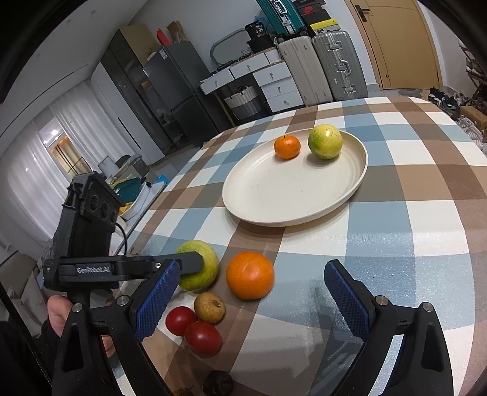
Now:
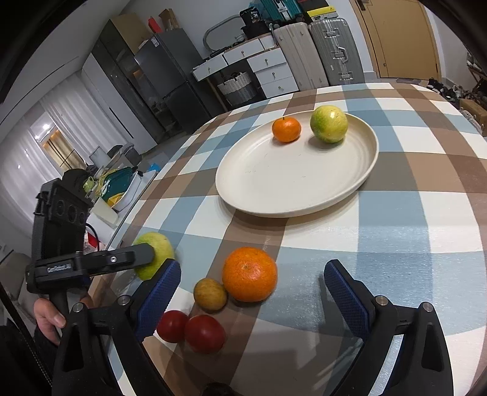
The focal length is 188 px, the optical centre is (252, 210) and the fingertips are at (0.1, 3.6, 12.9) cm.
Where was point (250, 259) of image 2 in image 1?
[250, 261]
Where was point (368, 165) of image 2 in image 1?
[357, 178]
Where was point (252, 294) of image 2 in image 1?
[252, 292]
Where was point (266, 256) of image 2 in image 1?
[264, 260]
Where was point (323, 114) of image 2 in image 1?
[319, 133]
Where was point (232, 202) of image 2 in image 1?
[237, 213]
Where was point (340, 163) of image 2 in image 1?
[334, 177]
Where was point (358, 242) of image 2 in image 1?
[346, 247]
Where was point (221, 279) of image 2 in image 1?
[225, 280]
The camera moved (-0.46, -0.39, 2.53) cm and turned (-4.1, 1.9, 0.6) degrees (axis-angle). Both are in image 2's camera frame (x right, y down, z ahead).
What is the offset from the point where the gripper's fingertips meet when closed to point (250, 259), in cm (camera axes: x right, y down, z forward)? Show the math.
In image 1: (250, 261)
Lens distortion: small
Corrected for the turn = (250, 261) rotated by (4.1, -1.9, -0.6) degrees = (244, 247)
Parallax in y = 247 - 259 = -12 px
Pixels from centre = 247 - 210 = 37 px
Depth = (focal length · move down - pixels from centre · move ahead) / parallax = (188 · (-0.39) - 37 · 2.53) / (-12) = (-73.32 - 93.61) / (-12) = -166.93 / (-12) = 13.9 cm
Right of the camera = (x - centre x) · depth / focal length = (250 - 252) · 13.9 / 188 = -0.1 cm
Down from the camera = (y - centre y) · depth / focal length = (259 - 210) · 13.9 / 188 = 3.6 cm
Offset = (right, down, depth) - fingertips = (-0.1, 3.6, 13.9) - (0.1, 3.6, 12.9) = (-0.2, 0.0, 1.0) cm
Between the fingers? maybe
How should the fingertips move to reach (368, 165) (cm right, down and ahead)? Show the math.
In image 1: (357, 178)
Lens distortion: too large to triangulate
Estimated depth ≈ 16.0 cm
Right of the camera ≈ 11.8 cm
Down from the camera ≈ -4.6 cm
Offset = (right, down, depth) - fingertips = (11.8, -4.6, 16.0) - (0.1, 3.6, 12.9) = (11.7, -8.2, 3.1) cm
Between the fingers? no
